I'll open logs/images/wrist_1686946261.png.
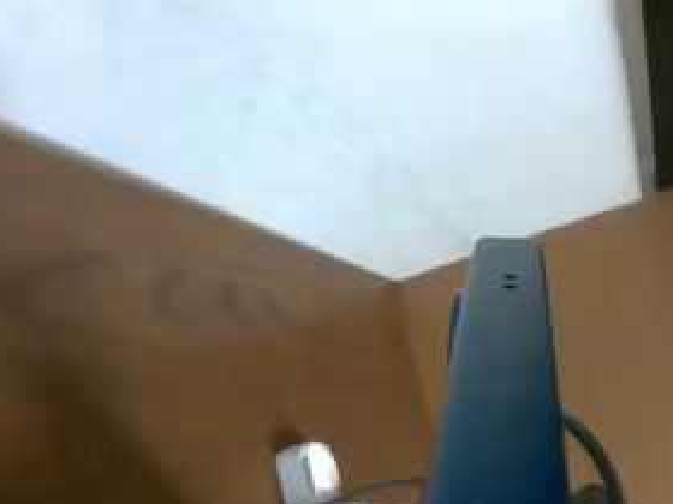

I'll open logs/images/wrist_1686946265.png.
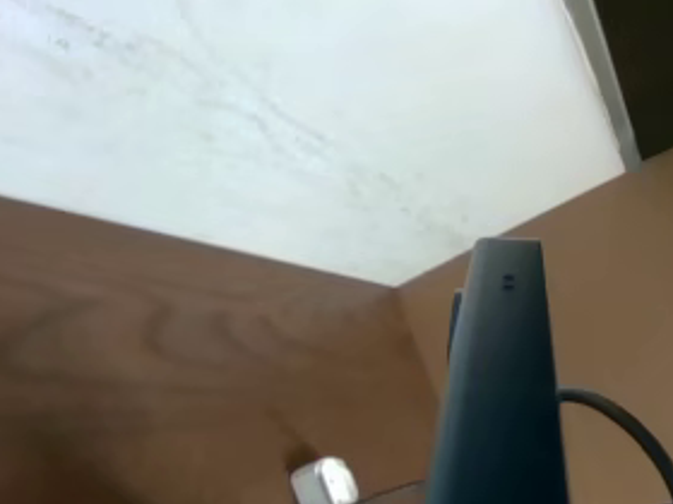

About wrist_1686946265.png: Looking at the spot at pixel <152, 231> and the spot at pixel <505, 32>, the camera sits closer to the spot at pixel <505, 32>.
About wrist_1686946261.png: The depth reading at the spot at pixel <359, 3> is 0.445 metres.
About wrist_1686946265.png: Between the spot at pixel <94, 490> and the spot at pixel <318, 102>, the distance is 0.279 metres.
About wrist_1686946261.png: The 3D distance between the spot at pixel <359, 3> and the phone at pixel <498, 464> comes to 0.396 metres.
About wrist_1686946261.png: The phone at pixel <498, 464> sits 0.082 metres from the camera.
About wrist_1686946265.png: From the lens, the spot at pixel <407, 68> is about 0.543 metres away.
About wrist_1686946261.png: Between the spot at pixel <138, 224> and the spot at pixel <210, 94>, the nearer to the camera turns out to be the spot at pixel <210, 94>.
